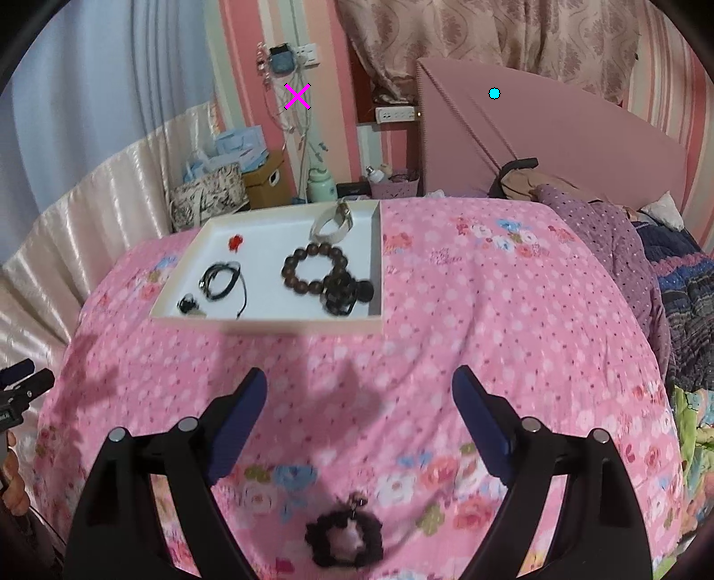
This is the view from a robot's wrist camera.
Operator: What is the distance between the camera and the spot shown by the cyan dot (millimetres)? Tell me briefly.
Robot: Close to 710 mm.
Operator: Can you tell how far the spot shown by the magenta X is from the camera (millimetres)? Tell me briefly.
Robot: 827 mm, roughly.
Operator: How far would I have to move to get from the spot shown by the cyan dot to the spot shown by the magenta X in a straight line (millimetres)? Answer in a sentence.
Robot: They're about 734 mm apart.
